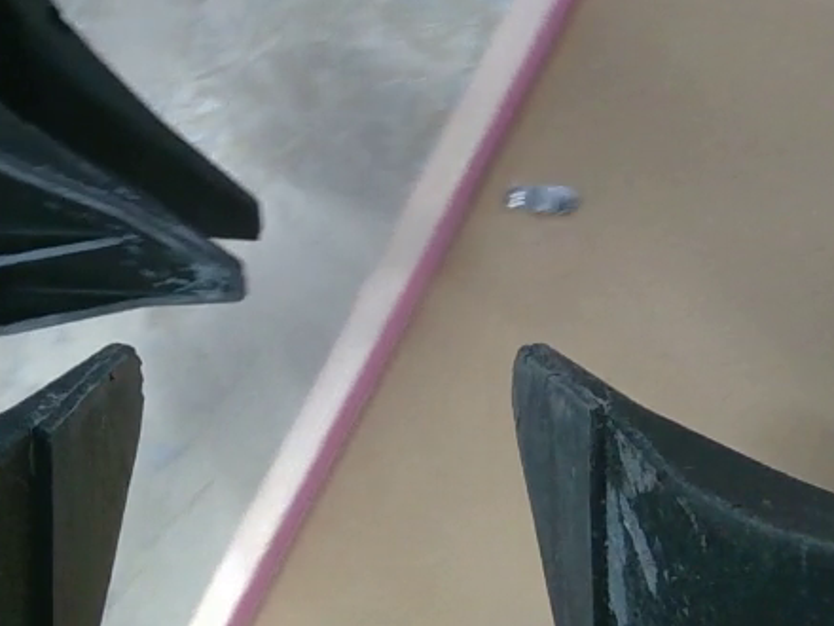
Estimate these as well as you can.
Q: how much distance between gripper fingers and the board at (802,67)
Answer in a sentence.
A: The Euclidean distance from the gripper fingertips to the board is 14.0 cm.
